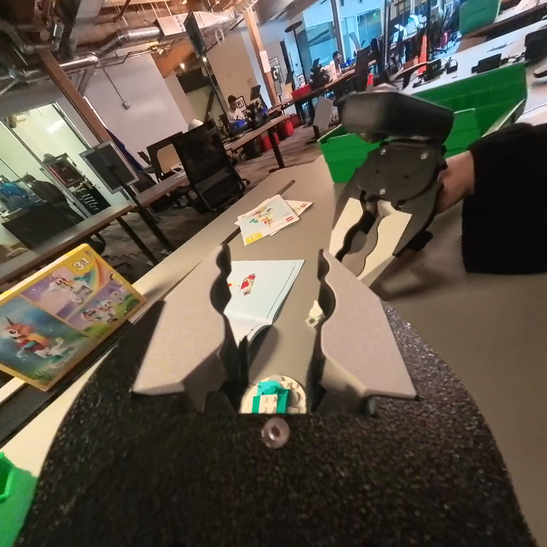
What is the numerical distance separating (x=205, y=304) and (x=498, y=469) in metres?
0.090

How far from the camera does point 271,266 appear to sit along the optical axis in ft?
1.267

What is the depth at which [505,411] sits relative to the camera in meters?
0.154

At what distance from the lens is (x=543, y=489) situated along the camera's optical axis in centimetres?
12.6

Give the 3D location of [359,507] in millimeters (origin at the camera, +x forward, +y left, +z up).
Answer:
(40, -15, -41)

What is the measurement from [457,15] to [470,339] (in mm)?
7023

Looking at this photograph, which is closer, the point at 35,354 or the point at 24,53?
the point at 35,354

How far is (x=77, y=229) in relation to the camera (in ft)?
6.701

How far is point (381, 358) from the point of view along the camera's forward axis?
0.070 metres

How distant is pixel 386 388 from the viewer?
6.2cm

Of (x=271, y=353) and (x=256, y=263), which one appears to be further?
(x=256, y=263)

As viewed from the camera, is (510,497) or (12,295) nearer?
(510,497)

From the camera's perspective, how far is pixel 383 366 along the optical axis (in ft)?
0.222

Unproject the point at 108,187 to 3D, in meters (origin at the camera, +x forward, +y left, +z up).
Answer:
(1.761, 1.269, 0.661)

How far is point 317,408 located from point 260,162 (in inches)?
208.12

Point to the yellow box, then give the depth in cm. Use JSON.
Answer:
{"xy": [59, 316], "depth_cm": 35.6}

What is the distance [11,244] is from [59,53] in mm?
3259

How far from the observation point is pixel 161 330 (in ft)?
0.258
